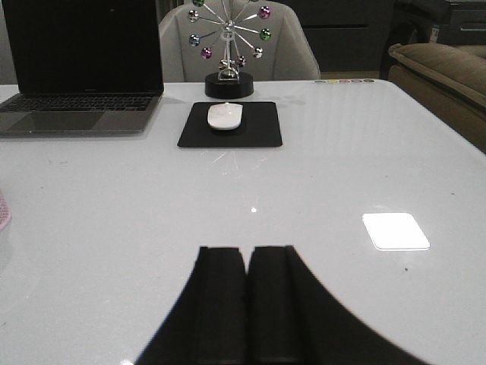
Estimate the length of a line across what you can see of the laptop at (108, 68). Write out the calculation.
True size ≈ 29.7 cm
Edges: (15, 68), (161, 68)
Size in the image = 161 - 15 = 146 px
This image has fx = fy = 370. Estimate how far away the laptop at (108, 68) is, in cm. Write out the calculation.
Distance = focal length · true size / size in the image = 370 · 29.7 / 146 = 75.3 cm
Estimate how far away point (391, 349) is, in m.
0.067
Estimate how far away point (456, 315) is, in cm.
30.1
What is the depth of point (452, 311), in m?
0.305
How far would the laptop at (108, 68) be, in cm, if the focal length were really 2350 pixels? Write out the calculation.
Distance = focal length · true size / size in the image = 2350 · 29.7 / 146 = 478.0 cm
